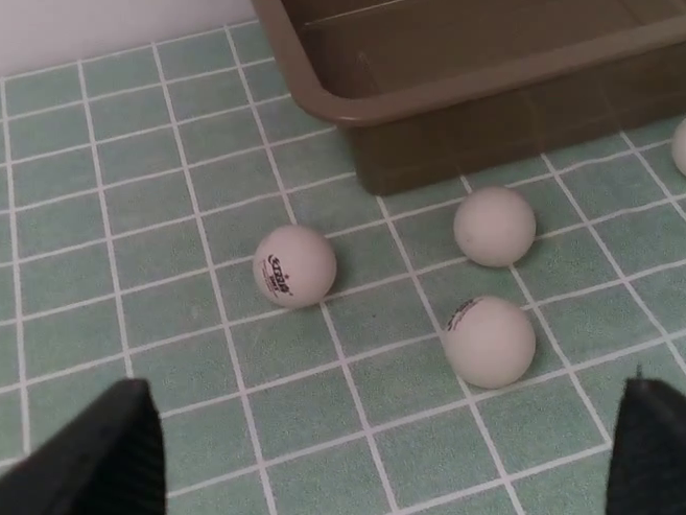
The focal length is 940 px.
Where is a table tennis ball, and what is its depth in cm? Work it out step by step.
Pixel: (490, 331)
Edges: (463, 303), (515, 381)
Span in the image = sqrt((515 - 463)^2 + (381 - 303)^2) = 94 px
Real span: about 3.9 cm
Distance from the camera = focal length * real span / span in the image = 940 * 3.9 / 94 = 39.0 cm
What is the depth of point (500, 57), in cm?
57.9
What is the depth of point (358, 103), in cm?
42.5
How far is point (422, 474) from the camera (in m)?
0.40
